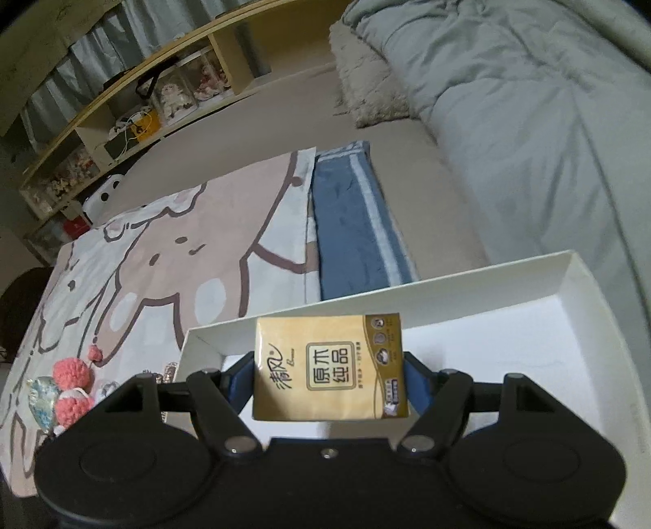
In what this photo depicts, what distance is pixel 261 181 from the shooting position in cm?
42.3

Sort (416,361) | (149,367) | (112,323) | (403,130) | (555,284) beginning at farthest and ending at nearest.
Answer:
(403,130)
(112,323)
(149,367)
(555,284)
(416,361)

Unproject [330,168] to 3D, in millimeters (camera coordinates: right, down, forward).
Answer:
(-2, -161, 405)

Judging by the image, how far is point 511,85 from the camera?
256 millimetres

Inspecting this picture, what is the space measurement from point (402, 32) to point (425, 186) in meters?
0.295

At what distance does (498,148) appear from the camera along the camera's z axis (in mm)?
245

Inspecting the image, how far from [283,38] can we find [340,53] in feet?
1.761

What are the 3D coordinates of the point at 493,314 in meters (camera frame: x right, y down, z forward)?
(0.125, 0.024, 0.210)

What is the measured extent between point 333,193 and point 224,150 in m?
0.398

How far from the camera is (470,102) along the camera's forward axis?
285 mm

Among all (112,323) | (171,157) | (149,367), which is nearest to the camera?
(149,367)

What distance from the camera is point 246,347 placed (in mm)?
250

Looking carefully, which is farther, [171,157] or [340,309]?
[171,157]

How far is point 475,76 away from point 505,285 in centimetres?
29.5

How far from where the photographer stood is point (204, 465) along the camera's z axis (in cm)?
4.6

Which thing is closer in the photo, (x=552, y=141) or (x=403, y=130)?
(x=552, y=141)

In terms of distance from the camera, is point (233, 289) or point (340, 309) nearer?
point (340, 309)

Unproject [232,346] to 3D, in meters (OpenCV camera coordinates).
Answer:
(-0.086, 0.055, 0.249)

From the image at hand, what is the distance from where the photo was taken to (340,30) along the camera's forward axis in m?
0.554

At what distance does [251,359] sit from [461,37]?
1.641 ft

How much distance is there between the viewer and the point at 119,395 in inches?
2.67

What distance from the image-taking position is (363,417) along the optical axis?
0.118m

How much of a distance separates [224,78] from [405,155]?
809 mm
